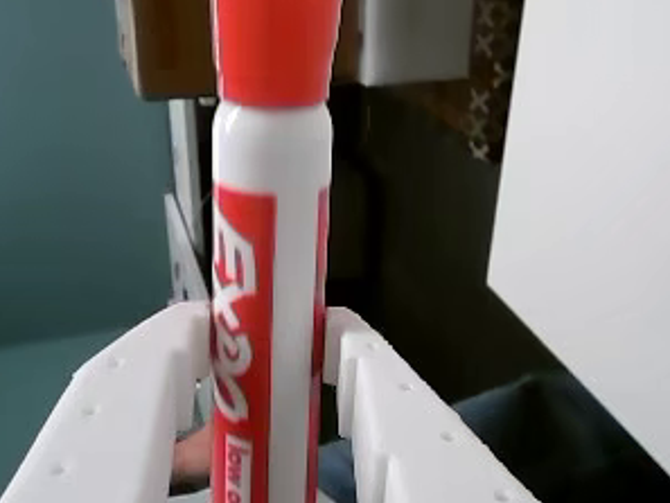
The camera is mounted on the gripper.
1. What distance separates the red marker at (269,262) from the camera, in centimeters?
Approximately 13.5 centimetres.
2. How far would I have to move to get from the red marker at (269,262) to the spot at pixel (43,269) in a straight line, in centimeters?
Approximately 287.7 centimetres.
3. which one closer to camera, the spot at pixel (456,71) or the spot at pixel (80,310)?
The spot at pixel (456,71).
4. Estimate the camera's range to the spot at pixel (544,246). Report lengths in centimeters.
Approximately 47.4 centimetres.
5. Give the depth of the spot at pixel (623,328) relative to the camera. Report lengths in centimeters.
Approximately 41.7 centimetres.
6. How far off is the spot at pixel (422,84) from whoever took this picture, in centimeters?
Approximately 88.6 centimetres.
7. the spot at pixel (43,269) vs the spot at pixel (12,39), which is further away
The spot at pixel (43,269).
